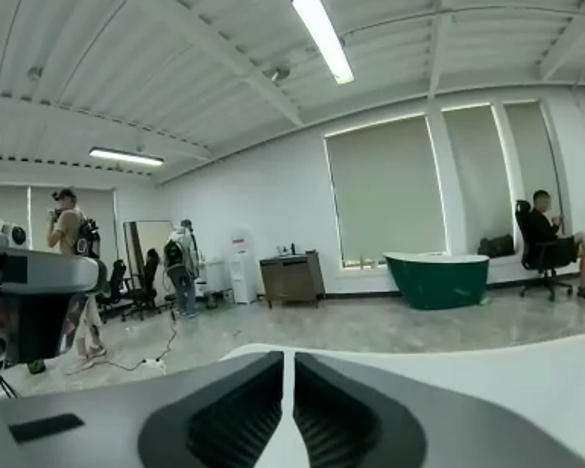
Operator: What's the as-the-crow-flies distance from the spot at 248,303 to the spot at 175,85, in metres? No need to be exact. Leave out the unit.
Robot: 3.5
Operator: Distance of the spot at 252,204 from the lens, in metres? No need to be exact. Leave out the unit.
Robot: 4.2
Operator: Am I right that the spot at 248,303 is closer to the camera than the spot at 455,213, or not? (Y/N)
Robot: N.
Operator: Camera distance of the spot at 175,85, in metres? No need to be exact. Leave out the unit.
Robot: 2.3
Operator: Estimate, in the real 3D scene, the distance from the spot at 418,152 to the spot at 252,204. Answer in metres. No need to be exact. Leave out the unit.
Robot: 2.9
